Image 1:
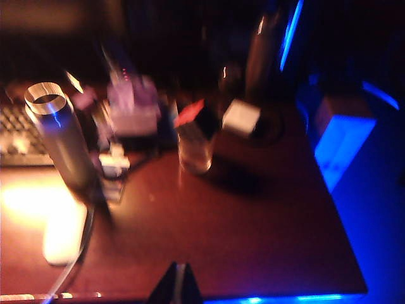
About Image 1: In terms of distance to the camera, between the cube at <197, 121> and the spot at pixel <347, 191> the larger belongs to the spot at pixel <347, 191>.
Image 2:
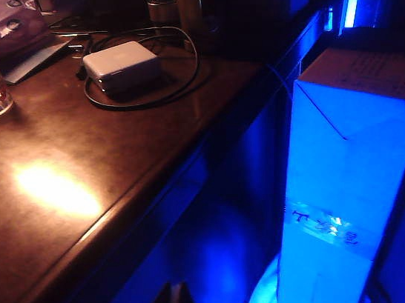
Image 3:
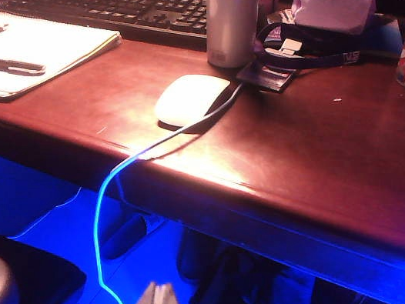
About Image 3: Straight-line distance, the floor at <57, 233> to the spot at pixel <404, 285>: 124.4 centimeters.
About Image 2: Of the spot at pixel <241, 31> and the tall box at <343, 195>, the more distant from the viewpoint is the spot at pixel <241, 31>.
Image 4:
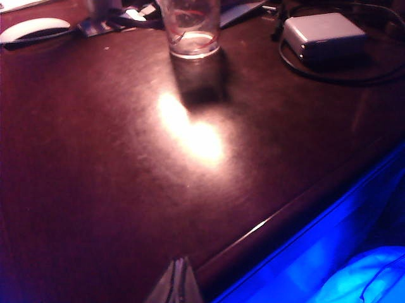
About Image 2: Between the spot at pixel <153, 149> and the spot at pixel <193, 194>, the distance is 5.8 centimeters.
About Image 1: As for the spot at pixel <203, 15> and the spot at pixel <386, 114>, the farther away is the spot at pixel <386, 114>.
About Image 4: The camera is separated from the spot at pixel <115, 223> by 19.8 centimeters.
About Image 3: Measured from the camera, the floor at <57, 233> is 127.6 centimeters away.
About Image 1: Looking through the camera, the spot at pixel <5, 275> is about 47.0 centimeters away.
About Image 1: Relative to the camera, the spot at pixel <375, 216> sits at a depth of 153.4 centimeters.
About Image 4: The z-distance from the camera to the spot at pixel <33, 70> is 39.2 centimeters.
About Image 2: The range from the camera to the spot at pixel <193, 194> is 32.8 centimeters.
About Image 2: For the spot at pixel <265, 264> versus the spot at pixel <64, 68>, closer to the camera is the spot at pixel <64, 68>.
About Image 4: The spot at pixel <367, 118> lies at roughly 27.0 centimeters from the camera.
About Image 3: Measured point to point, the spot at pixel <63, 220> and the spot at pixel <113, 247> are 28.0 centimeters apart.
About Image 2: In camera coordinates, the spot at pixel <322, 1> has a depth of 63.7 centimeters.
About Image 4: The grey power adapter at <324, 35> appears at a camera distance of 34.8 centimeters.
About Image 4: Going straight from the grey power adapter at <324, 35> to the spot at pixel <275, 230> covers 26.9 centimeters.
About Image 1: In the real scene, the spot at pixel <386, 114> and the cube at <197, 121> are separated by 204.7 centimeters, point to point.
